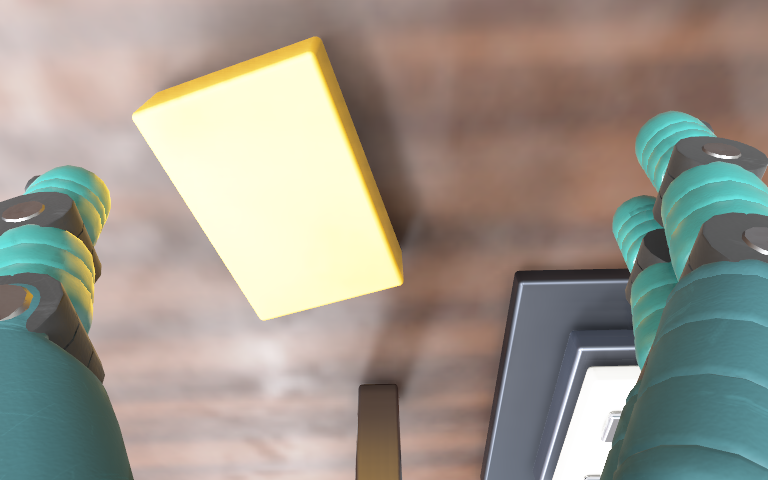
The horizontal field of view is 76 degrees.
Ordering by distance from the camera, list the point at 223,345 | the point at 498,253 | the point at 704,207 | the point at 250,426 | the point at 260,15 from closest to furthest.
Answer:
the point at 704,207, the point at 260,15, the point at 498,253, the point at 223,345, the point at 250,426

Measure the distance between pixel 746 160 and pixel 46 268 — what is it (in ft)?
0.428

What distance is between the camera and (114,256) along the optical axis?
0.204 metres

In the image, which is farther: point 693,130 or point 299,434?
point 299,434

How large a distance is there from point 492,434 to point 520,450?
22 mm

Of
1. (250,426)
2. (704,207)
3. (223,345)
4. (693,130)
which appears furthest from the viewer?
(250,426)

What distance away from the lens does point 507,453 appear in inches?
10.76

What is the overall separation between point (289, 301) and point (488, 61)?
112 mm

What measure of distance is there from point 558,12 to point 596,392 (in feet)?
0.475

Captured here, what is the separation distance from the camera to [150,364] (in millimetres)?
241

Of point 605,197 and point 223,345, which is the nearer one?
point 605,197

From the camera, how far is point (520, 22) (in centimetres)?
15.5

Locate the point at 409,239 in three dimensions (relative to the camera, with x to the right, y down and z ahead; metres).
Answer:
(0.010, 0.000, 0.201)

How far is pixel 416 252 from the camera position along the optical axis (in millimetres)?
205

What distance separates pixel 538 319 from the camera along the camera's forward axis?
21.7cm

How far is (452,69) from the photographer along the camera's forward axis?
0.163 metres

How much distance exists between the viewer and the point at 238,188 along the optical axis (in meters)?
0.162

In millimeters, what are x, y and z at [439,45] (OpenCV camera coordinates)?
(18, -62, 159)

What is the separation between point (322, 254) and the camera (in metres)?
0.178

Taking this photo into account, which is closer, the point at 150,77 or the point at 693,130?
the point at 693,130

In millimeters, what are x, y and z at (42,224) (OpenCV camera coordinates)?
(-68, -3, 98)

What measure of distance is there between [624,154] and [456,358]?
0.120m

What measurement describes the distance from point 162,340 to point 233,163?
117 mm
